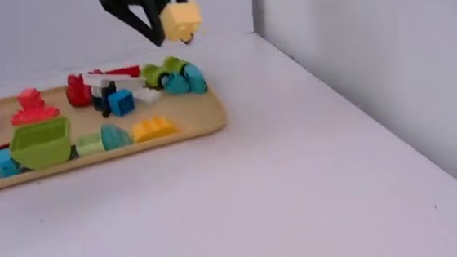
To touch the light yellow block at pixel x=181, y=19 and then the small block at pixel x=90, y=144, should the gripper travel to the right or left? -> left
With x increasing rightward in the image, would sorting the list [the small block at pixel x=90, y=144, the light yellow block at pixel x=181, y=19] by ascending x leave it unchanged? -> yes
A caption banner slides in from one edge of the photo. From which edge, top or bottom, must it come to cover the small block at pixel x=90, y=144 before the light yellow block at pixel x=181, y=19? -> bottom
